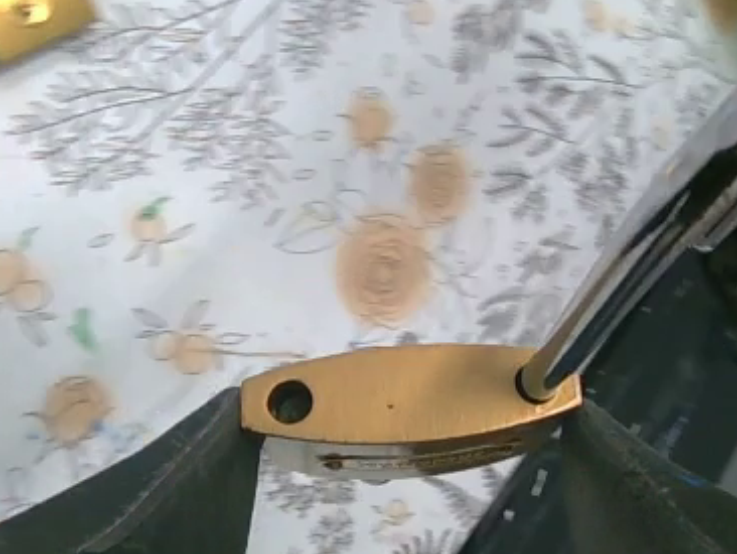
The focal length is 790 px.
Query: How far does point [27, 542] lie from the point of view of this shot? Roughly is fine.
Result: 3 inches.
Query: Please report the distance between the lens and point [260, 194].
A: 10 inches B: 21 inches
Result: A
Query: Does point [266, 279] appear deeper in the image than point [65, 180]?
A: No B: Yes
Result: B
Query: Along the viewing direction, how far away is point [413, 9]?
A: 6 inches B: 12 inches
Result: B
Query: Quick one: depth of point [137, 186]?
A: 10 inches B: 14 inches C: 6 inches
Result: A
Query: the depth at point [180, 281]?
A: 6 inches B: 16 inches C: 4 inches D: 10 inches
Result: D
